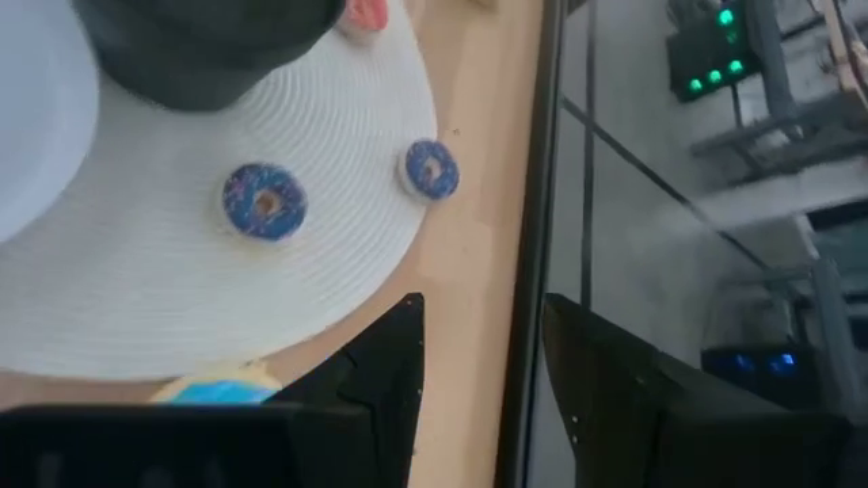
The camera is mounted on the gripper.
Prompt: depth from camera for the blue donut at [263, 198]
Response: Around 24.6 centimetres.

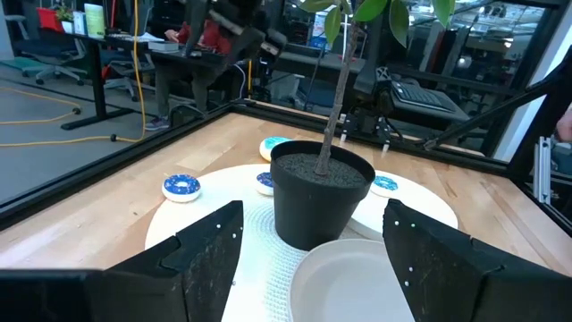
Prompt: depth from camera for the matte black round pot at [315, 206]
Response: Around 30.1 centimetres.

